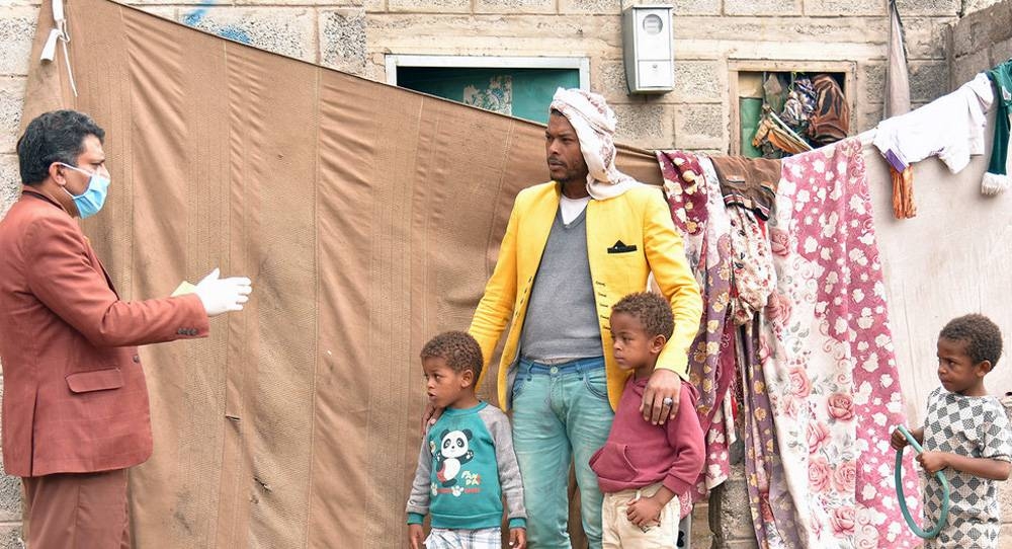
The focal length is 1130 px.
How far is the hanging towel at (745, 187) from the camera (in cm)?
464.5
